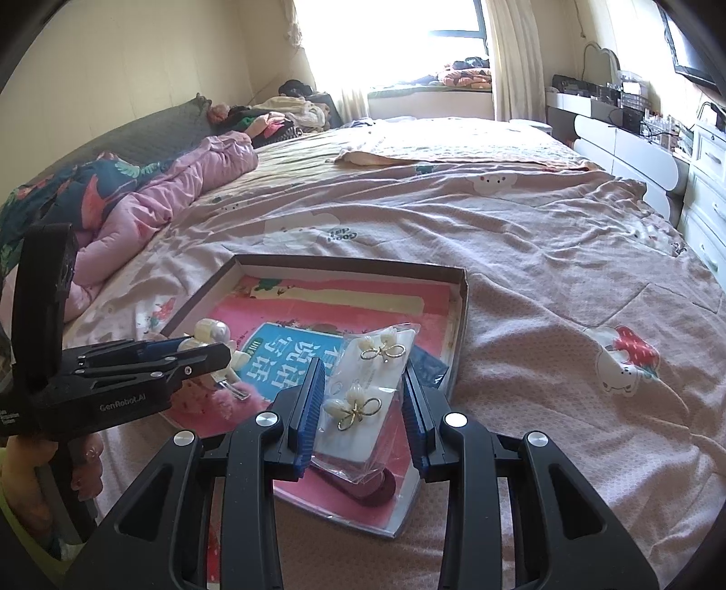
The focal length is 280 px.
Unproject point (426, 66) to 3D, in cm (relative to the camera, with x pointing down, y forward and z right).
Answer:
(-226.3, 197.5, 64.9)

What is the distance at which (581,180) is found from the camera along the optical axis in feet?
1.352

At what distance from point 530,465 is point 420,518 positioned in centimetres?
11.9

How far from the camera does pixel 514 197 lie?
0.406m

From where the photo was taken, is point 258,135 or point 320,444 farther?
point 258,135

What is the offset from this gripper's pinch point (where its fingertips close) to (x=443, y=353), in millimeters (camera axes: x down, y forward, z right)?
(10, 97, 69)

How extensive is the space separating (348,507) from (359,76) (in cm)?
286.9

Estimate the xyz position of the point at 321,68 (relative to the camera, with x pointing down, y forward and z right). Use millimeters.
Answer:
(-2175, 1957, -374)

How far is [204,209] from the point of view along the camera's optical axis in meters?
0.633

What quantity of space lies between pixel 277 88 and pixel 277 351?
2.965m

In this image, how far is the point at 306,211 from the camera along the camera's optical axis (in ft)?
1.544

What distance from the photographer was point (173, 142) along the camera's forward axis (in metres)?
1.348

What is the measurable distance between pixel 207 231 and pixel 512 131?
47.39 inches

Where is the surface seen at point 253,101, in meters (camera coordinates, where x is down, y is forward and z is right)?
(-2.024, 2.193, -1.098)

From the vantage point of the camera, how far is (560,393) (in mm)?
163

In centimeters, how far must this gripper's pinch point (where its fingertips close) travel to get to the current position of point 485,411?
11.2

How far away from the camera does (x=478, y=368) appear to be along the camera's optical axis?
0.198 metres

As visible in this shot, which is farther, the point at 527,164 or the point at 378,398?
the point at 527,164

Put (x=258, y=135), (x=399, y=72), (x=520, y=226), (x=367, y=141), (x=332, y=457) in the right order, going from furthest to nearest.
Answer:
(x=399, y=72) → (x=258, y=135) → (x=367, y=141) → (x=520, y=226) → (x=332, y=457)

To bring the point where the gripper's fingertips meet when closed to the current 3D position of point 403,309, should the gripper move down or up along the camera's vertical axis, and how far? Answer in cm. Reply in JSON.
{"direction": "up", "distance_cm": 2.5}

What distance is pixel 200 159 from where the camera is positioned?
0.872 m

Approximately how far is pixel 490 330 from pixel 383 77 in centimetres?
289.4

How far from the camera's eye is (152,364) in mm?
120

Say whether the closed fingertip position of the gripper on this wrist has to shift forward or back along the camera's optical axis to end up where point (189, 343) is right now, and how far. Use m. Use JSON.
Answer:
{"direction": "forward", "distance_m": 0.047}

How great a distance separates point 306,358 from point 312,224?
0.274 meters

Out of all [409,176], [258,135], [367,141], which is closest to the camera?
[409,176]

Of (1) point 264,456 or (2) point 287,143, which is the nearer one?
(1) point 264,456
